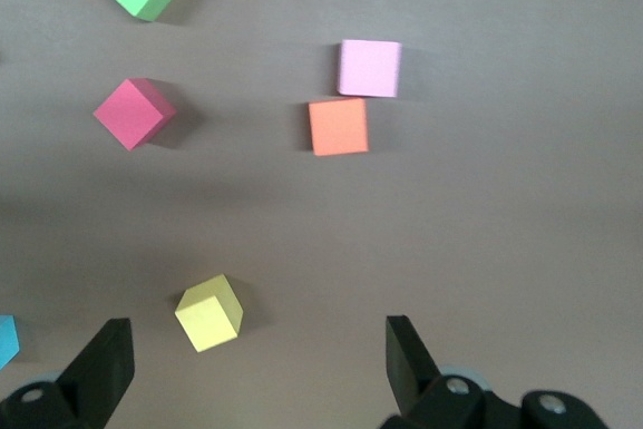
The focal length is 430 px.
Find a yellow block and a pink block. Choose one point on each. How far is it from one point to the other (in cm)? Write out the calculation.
Yellow block: at (208, 313), depth ≈ 54.7 cm
Pink block: at (136, 110), depth ≈ 49.5 cm
Difference in the image plane ≈ 26.2 cm
Depth difference = 54.7 - 49.5 = 5.2 cm
Distance = √(difference in the image plane² + depth difference²) = √(26.2² + 5.2²) = 26.7 cm
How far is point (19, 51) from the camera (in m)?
0.544
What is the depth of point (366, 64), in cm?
47.2
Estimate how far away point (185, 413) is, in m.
0.653
